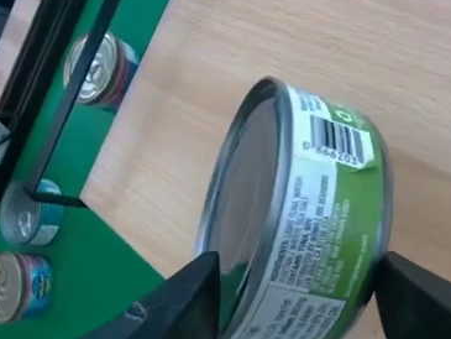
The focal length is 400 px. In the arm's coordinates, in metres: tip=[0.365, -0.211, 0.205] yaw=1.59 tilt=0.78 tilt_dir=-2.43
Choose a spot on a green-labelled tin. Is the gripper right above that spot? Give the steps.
Green-labelled tin: at (300, 231)
Spot straight below the gripper: (307, 272)
Gap right in the picture ~ 0.006 m
Gap up in the picture ~ 0.009 m
Picture right, in the arm's axes = (cos(yaw), sin(yaw)) = (cos(1.59), sin(1.59)) = (-0.019, 1.000)
Picture up, in the arm's axes = (-sin(yaw), cos(yaw)) = (-1.000, -0.019)
Move = gap right * picture right + gap up * picture up = 0.006 * (-0.019, 1.000) + 0.009 * (-1.000, -0.019) = (-0.009, 0.006) m
Target = tip + move = (0.365, -0.211) + (-0.009, 0.006) = (0.356, -0.205) m
Length of the move = sqrt((-0.009)**2 + 0.006**2) = 0.011 m
Lined up (within 0.02 m)? 0.011 < 0.02, so yes
